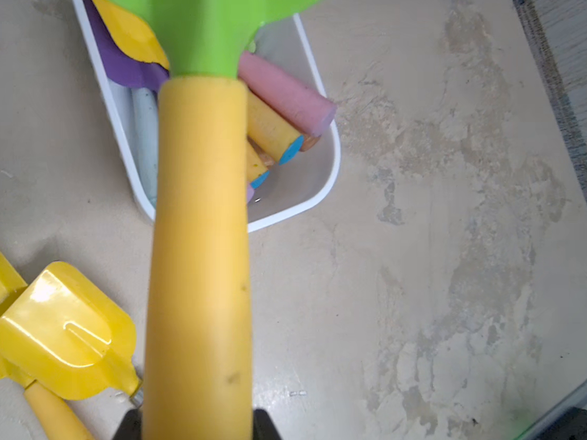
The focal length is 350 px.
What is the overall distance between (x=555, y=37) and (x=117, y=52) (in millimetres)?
627

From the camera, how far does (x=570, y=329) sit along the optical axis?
0.513m

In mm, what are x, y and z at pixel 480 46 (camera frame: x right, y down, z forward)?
(221, -202, 521)

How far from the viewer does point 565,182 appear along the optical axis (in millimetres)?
562

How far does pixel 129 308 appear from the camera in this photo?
0.802ft

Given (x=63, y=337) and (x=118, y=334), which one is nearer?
(x=63, y=337)

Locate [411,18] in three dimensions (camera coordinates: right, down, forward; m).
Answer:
(0.128, -0.219, 0.465)

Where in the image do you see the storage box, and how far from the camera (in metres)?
[327,181], 0.278 metres

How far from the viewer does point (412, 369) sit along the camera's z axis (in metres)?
0.380

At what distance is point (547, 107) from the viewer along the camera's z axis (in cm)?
57.1

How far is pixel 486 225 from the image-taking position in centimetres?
47.1

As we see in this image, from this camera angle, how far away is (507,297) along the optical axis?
46.8 cm

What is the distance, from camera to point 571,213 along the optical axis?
1.830ft

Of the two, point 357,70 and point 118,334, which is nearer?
point 118,334

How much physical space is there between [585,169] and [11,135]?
2.271 ft

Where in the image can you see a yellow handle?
(201,258)

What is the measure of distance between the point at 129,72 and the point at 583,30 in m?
0.619

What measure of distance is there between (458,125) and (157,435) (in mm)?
483

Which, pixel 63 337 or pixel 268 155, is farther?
pixel 268 155
